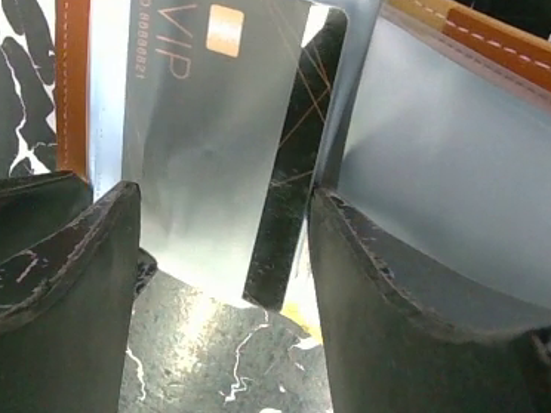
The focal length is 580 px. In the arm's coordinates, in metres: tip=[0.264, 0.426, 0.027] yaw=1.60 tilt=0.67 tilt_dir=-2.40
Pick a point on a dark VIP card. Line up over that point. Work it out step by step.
Dark VIP card: at (228, 93)
Spot straight below the gripper: (229, 197)
Error right in the image ≈ 0.000 m
Error up in the image ≈ 0.029 m
Image right, in the arm's axes = (cos(yaw), sin(yaw)) = (cos(1.60), sin(1.60)) = (-0.029, 1.000)
Image up, in the arm's axes = (-sin(yaw), cos(yaw)) = (-1.000, -0.029)
Move = error right · image right + error up · image up = 0.000 · (-0.029, 1.000) + 0.029 · (-1.000, -0.029) = (-0.029, -0.001) m
New position = tip + move = (0.264, 0.426) + (-0.029, -0.001) = (0.235, 0.425) m
Distance to move = √((-0.029)² + (-0.001)²) = 0.029 m
Lined up before moving (within 0.02 m)? 0.029 ≥ 0.02, so no
